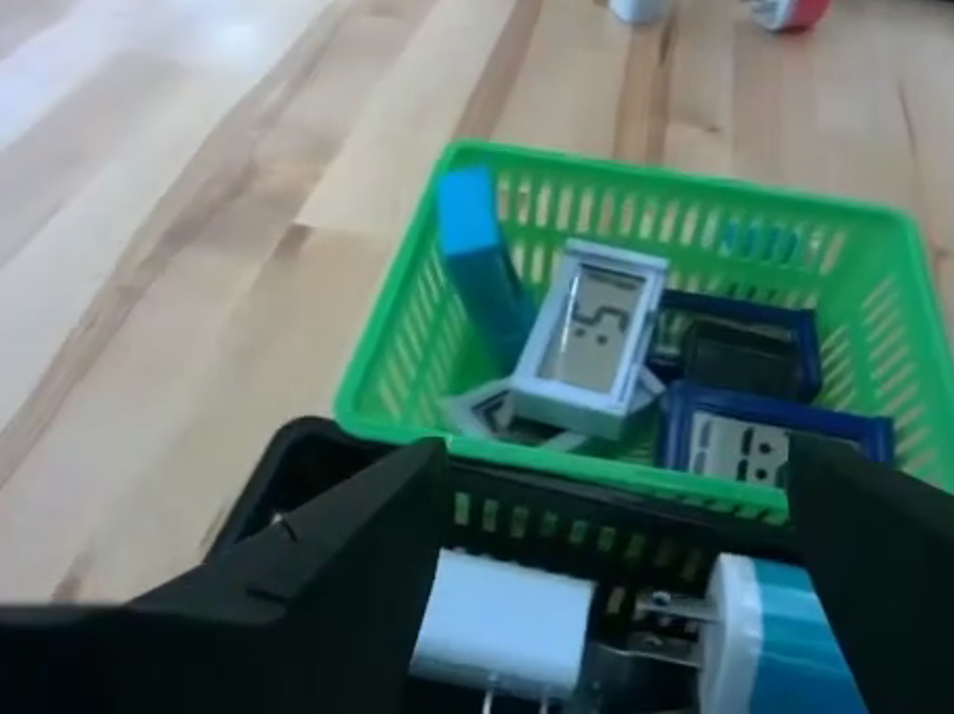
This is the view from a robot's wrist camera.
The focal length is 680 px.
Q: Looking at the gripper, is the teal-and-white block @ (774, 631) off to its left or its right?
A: Right.
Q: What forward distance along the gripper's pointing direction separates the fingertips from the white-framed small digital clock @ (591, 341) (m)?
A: Approx. 0.096 meters.
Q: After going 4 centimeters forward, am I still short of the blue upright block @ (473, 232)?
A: Yep.
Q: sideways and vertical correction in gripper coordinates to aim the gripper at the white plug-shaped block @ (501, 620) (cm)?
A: Left by 2.3 centimeters, then down by 5.0 centimeters.
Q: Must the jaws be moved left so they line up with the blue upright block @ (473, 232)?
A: Yep.
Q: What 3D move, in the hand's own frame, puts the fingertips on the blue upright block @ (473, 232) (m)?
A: Left by 0.033 meters, then up by 0.020 meters, then forward by 0.087 meters.
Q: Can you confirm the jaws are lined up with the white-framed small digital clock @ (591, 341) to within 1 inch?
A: Yep.
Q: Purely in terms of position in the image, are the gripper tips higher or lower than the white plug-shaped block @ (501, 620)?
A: Higher.
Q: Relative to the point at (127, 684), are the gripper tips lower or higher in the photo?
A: Higher.
